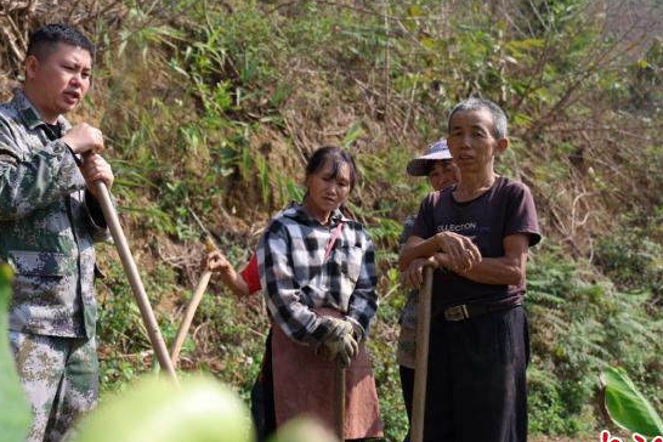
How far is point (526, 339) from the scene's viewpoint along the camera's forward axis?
121 inches

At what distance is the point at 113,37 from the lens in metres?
5.45

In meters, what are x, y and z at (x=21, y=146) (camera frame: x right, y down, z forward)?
(-0.90, -0.22, 2.47)

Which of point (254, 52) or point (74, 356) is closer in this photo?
point (74, 356)

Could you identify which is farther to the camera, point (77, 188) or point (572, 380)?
point (572, 380)

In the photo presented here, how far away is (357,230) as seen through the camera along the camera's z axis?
3337mm

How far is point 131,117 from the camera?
5407 millimetres

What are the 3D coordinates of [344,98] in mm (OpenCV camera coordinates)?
(103, -995, 7031)

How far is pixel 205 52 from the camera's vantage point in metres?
6.06

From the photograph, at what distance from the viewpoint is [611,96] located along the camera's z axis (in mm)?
9488

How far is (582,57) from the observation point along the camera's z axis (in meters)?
8.87

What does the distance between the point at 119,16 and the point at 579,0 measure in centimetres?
546

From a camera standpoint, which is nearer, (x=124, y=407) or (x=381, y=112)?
(x=124, y=407)

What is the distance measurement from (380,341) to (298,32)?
99.9 inches

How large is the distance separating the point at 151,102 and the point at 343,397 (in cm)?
316

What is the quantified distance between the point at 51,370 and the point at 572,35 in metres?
7.57

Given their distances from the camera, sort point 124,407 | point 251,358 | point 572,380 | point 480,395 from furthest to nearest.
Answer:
point 572,380, point 251,358, point 480,395, point 124,407

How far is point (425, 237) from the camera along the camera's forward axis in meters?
3.20

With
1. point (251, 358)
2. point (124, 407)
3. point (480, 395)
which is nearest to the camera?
point (124, 407)

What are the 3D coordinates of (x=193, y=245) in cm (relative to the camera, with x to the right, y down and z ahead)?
(-87, 16, 540)

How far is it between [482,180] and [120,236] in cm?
134

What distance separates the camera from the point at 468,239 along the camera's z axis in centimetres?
287

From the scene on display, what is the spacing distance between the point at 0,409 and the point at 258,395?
280 centimetres
